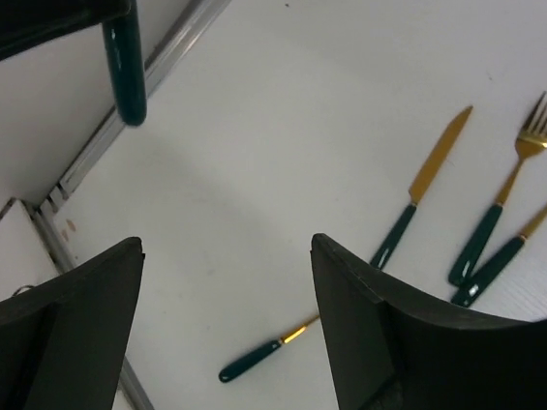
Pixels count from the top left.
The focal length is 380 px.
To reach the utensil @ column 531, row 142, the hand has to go right.
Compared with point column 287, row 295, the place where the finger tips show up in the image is higher.
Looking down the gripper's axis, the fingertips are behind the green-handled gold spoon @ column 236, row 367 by 3.7 cm.
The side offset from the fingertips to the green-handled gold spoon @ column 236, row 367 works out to 0.2 cm right.
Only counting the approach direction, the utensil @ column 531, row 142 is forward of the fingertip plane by 17.3 cm.
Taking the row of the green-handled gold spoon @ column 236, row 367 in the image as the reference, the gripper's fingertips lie above it.
